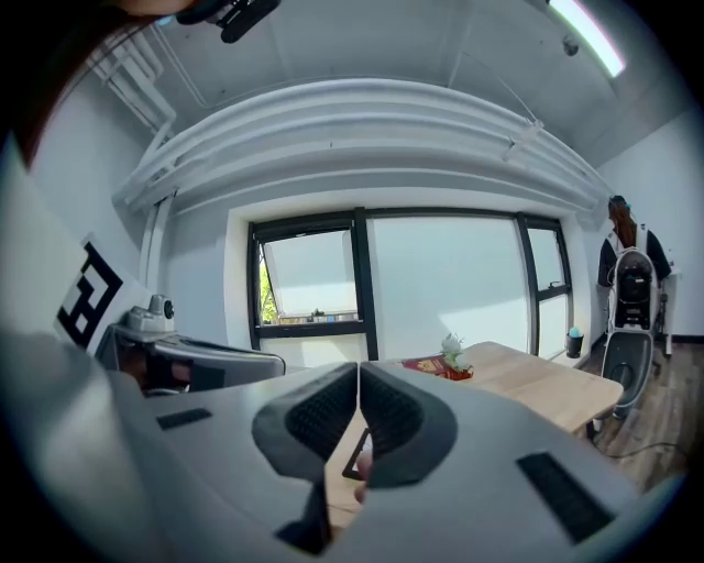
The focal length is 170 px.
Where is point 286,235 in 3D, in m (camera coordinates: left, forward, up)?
(0.550, 1.233, 0.346)

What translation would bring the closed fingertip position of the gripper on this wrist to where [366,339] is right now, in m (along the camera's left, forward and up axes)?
(-0.081, 1.016, -0.365)

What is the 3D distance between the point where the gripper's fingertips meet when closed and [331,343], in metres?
1.18

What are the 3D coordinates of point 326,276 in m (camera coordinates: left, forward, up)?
(0.263, 1.437, 0.027)

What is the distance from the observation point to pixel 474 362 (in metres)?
0.64

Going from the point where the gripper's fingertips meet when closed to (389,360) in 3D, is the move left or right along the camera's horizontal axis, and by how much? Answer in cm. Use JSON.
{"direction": "right", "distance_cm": 19.5}

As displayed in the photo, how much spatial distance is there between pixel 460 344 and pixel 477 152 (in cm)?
123.3

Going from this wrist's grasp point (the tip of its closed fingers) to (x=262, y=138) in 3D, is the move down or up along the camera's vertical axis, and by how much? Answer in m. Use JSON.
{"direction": "up", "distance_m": 0.828}

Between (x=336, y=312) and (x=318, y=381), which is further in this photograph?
(x=336, y=312)

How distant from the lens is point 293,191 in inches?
38.00

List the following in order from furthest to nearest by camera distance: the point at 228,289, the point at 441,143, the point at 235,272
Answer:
1. the point at 235,272
2. the point at 228,289
3. the point at 441,143

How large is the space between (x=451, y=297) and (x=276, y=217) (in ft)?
5.10

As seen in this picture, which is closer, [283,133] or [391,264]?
[283,133]

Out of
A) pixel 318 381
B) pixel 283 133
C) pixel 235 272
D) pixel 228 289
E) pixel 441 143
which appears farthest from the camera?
pixel 235 272

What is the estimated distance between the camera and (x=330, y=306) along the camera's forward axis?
146.9cm

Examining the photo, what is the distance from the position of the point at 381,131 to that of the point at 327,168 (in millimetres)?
423

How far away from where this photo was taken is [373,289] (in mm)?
1242

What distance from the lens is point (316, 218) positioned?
4.045 ft

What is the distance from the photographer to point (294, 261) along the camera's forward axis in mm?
1411

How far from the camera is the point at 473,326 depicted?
122.2 cm

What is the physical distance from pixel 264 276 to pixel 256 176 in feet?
2.67

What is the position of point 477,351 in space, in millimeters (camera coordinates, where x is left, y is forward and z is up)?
(-657, 739, -388)

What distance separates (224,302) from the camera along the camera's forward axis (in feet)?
2.94

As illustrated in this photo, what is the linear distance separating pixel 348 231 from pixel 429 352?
3.909ft

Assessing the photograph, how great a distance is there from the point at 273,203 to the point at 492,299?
6.307ft

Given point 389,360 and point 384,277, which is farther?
point 384,277

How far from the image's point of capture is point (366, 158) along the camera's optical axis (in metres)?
0.98
